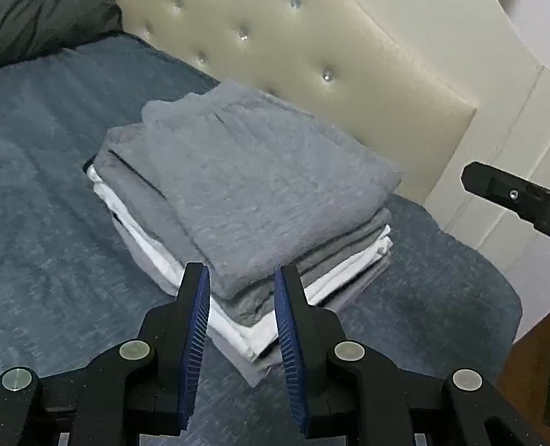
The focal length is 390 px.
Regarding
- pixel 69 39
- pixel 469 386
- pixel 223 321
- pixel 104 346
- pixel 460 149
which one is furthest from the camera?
pixel 69 39

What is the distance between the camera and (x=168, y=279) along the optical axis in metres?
0.43

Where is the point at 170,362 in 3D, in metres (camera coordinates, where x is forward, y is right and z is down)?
(0.077, -0.021, 0.030)

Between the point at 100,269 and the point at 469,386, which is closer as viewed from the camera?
the point at 469,386

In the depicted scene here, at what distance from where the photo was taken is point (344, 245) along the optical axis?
404mm

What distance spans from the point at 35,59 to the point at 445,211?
0.94 meters

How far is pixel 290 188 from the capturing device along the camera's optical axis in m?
0.37

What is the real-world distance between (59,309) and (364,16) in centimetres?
59.6

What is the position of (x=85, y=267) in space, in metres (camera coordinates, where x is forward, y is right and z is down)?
(0.470, -0.244, 0.064)

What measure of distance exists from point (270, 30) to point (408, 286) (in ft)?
1.59

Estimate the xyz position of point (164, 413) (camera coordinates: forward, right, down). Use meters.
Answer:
(0.068, -0.020, 0.038)

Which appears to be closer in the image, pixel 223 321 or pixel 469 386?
pixel 469 386

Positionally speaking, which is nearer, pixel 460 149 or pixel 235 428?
pixel 235 428

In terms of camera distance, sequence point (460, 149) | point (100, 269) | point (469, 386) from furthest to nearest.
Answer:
point (460, 149) → point (100, 269) → point (469, 386)

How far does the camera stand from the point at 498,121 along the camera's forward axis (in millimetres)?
501

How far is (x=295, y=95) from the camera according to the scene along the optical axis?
26.59 inches

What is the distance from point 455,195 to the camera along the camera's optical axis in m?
0.61

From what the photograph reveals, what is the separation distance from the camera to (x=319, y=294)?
0.39 m

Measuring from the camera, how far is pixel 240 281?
0.990 feet

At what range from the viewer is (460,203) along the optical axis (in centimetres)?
60.8

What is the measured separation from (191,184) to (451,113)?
407mm

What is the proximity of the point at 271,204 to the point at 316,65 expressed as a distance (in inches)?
14.75

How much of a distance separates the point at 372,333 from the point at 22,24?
915mm
